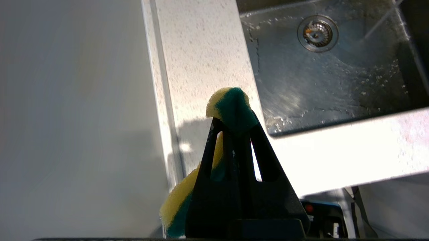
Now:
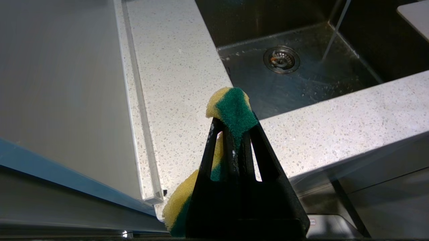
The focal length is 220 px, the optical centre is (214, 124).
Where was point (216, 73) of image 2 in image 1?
[243, 76]
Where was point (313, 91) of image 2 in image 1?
[343, 77]
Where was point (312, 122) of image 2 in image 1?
[327, 147]
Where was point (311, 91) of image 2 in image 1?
[341, 77]
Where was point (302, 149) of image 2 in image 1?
[311, 173]
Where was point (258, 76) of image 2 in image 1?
[287, 54]
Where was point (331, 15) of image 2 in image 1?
out of view
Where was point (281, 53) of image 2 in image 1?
[319, 24]
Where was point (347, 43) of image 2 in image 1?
[401, 17]
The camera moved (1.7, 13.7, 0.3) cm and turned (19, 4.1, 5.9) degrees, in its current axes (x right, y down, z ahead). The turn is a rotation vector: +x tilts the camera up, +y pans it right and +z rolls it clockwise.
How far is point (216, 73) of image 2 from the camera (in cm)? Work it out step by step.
Same point in image 1: (243, 76)
Lens distortion: small
With the camera's turn undone = (243, 76) rotated by (-19, -4.1, -5.9) degrees = (225, 148)
Disparity in y = 148 − 73 = 75 px
Pixels from centre = 148 − 124 = 24 px
Depth = (focal length × move down − pixels from centre × move ahead) ÷ disparity = (220 × 13.7 − 24 × 0.3) ÷ 75 = (3014 − 7.2) ÷ 75 = 3006.8 ÷ 75 = 40.1 cm
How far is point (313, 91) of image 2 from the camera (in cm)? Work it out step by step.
Same point in image 1: (343, 77)
Lens distortion: small
With the camera's turn undone = (343, 77) rotated by (-19, -4.1, -5.9) degrees = (318, 140)
Disparity in y = 140 − 91 = 49 px
Pixels from centre = 140 − 124 = 16 px
Depth = (focal length × move down − pixels from centre × move ahead) ÷ disparity = (220 × 13.7 − 16 × 0.3) ÷ 49 = (3014 − 4.8) ÷ 49 = 3009.2 ÷ 49 = 61.4 cm
